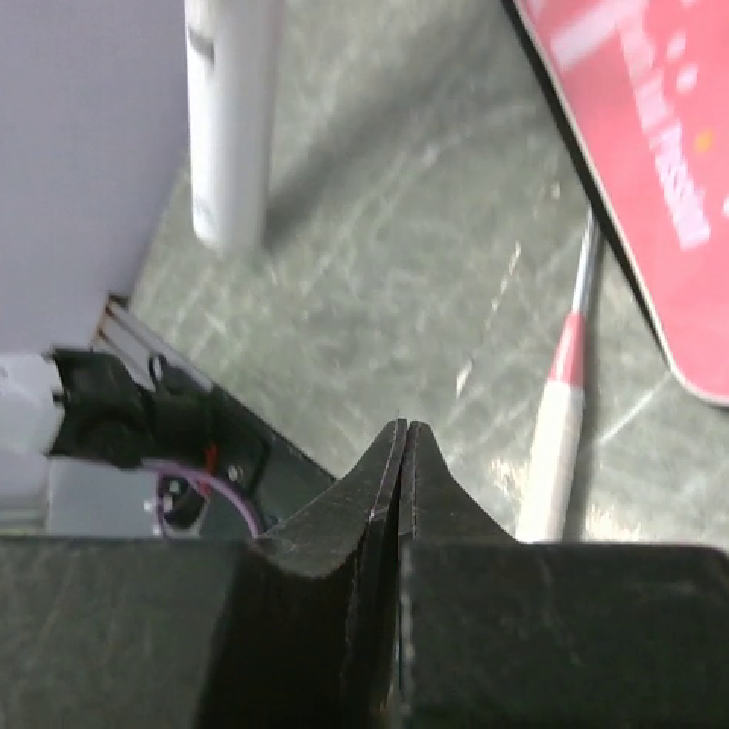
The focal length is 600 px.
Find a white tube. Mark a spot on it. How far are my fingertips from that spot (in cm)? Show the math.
Where the fingertips would meet: at (408, 435), depth ≈ 14.9 cm
White tube: at (233, 37), depth ≈ 40.3 cm
Ahead = object depth - fingertip depth = 40.3 - 14.9 = 25.4 cm
Right of the fingertips ≈ -12.8 cm
Down from the fingertips ≈ -23.9 cm
Total distance = sqrt(ahead^2 + right^2 + down^2) = sqrt(25.4^2 + (-12.8)^2 + (-23.9)^2) = 37.2 cm
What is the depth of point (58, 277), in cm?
70.4
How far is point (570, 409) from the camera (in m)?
0.339
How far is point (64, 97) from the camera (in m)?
0.642
